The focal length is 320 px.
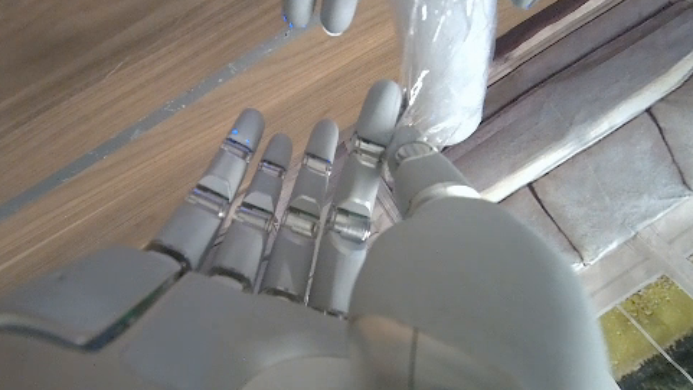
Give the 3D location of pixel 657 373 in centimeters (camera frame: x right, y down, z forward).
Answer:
(42.9, 23.1, 46.4)

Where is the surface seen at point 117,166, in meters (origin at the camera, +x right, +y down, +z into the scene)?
(-0.257, -0.030, 0.342)

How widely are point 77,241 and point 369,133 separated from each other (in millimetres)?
484

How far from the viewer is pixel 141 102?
0.294 metres

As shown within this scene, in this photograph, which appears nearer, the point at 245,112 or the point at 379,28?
the point at 245,112

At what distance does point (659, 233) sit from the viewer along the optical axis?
0.535 metres

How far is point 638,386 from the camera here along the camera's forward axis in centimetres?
46.2

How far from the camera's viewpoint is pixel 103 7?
0.216 m

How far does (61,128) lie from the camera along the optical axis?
0.880ft

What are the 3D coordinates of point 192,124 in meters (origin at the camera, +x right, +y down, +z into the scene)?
(-0.176, -0.073, 0.356)

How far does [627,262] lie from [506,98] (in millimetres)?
301

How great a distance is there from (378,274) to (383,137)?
7.8 cm

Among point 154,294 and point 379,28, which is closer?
point 154,294

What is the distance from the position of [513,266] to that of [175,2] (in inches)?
11.08

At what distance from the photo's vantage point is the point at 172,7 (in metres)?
0.243

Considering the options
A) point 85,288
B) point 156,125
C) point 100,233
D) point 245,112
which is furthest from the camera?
point 100,233

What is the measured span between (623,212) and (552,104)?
194 millimetres

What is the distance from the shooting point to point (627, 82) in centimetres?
54.6

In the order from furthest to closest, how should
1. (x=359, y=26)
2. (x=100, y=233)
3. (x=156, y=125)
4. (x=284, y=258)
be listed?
(x=100, y=233), (x=359, y=26), (x=156, y=125), (x=284, y=258)

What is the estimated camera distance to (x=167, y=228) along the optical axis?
0.103m

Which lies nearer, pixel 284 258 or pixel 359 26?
pixel 284 258

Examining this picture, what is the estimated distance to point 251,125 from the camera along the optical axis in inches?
6.04

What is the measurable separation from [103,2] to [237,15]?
0.324ft
